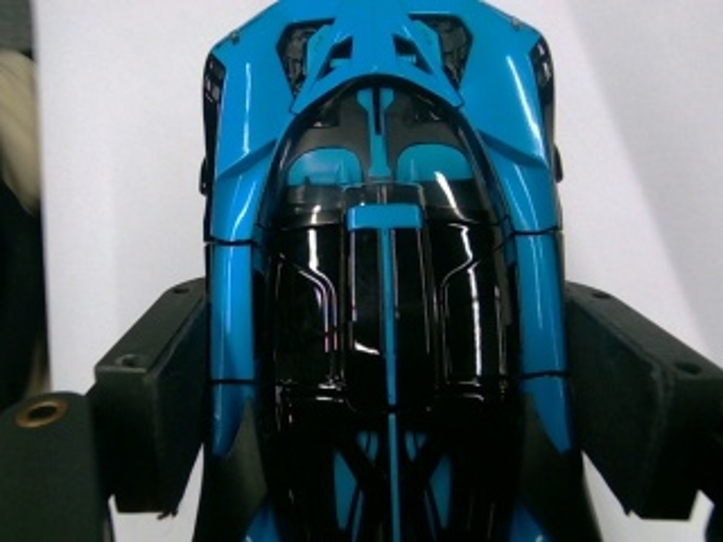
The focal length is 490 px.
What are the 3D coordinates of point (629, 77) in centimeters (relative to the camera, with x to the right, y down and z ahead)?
(11.8, -8.6, 22.3)

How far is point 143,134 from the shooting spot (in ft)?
0.67

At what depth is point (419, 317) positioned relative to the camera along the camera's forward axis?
0.253 feet

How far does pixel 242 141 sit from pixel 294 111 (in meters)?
0.01

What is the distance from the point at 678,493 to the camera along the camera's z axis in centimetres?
6.5

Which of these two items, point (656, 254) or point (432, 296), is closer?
point (432, 296)

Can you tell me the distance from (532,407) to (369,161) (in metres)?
0.05

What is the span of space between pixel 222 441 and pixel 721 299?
199mm

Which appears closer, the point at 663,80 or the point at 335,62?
the point at 335,62

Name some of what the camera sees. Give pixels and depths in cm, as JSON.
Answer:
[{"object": "blue toy car", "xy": [382, 226], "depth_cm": 7.9}]

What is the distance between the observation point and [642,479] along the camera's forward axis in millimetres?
65

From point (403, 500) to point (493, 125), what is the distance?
0.208ft

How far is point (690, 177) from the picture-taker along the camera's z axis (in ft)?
0.69

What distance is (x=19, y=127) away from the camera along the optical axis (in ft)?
1.00

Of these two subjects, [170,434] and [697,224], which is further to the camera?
[697,224]

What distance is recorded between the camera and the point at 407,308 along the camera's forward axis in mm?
77

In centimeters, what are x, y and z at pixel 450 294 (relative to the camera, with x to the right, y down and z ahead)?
(1.4, 0.4, 8.0)

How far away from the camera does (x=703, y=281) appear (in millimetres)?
196
